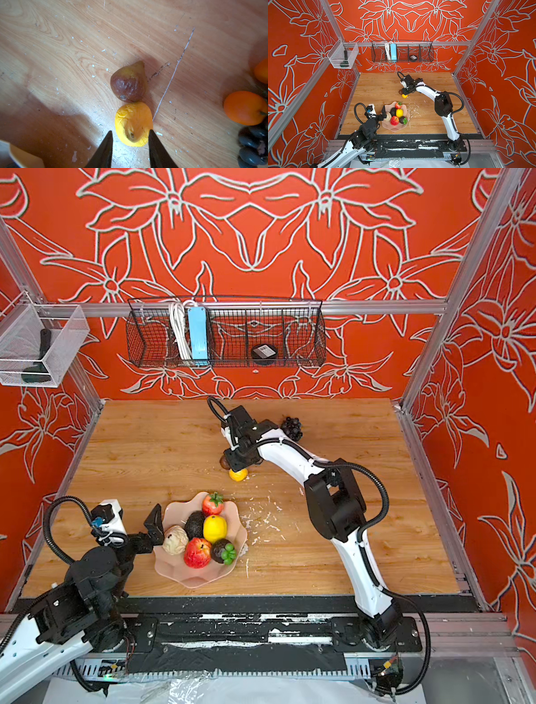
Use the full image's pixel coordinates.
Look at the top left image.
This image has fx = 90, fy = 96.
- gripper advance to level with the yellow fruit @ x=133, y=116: 2.7 cm
